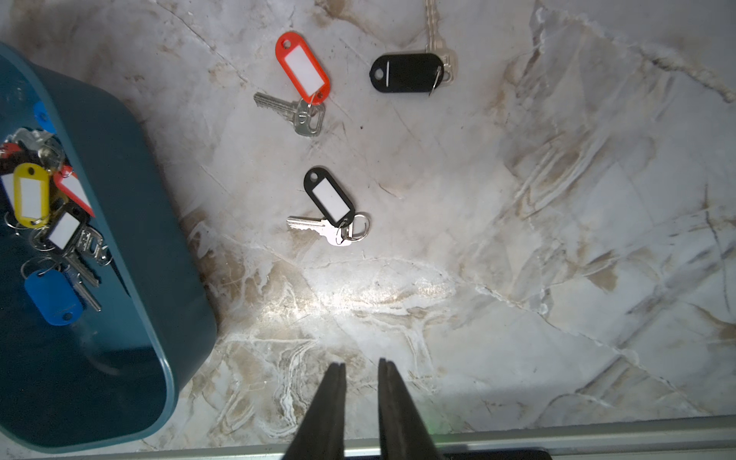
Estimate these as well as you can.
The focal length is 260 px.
<question>Compared with the jaws, is the red-tagged key located at <303, 71> on the left or the right?</question>
<answer>left</answer>
<question>gripper pushed 70 millimeters where it points... still short of the red-tagged key located at <303, 71>?</question>
<answer>Yes</answer>
<question>In the wrist cam, what up/down offset separates the end effector's pointing axis from the red-tagged key located at <303, 71> in millimeters? Just the number. Count down as positive.</question>
<answer>-99</answer>
